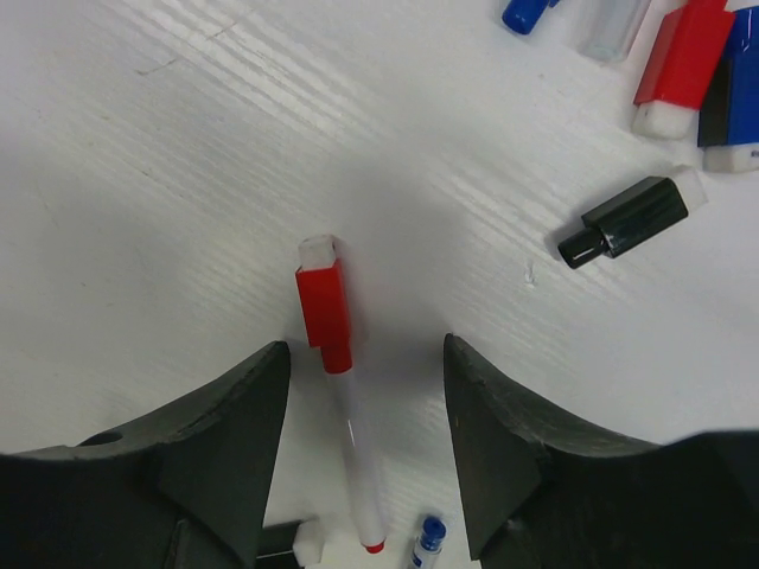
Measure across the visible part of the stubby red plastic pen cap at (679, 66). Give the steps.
True span ~ 1.6 cm
Edge pixels: (651, 55), (711, 78)
Span in pixels = sqrt((711 - 651)**2 + (78 - 55)**2) = 64 px
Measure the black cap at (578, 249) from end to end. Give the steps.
True span ~ 1.2 cm
Edge pixels: (564, 258), (603, 235)
Span in pixels = sqrt((603 - 564)**2 + (258 - 235)**2) = 45 px
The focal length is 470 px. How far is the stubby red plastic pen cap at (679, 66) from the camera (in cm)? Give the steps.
Distance = focal length * true span / span in pixels = 470 * 1.6 / 64 = 11.8 cm
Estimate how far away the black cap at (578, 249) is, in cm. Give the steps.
Distance = focal length * true span / span in pixels = 470 * 1.2 / 45 = 12.5 cm
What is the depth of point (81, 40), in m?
0.129
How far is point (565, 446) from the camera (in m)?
0.064
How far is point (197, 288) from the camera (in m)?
0.147
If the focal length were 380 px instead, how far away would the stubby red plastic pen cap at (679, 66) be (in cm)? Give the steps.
Distance = focal length * true span / span in pixels = 380 * 1.6 / 64 = 9.5 cm
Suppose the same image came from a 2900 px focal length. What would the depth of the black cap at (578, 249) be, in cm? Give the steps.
Distance = focal length * true span / span in pixels = 2900 * 1.2 / 45 = 77.3 cm
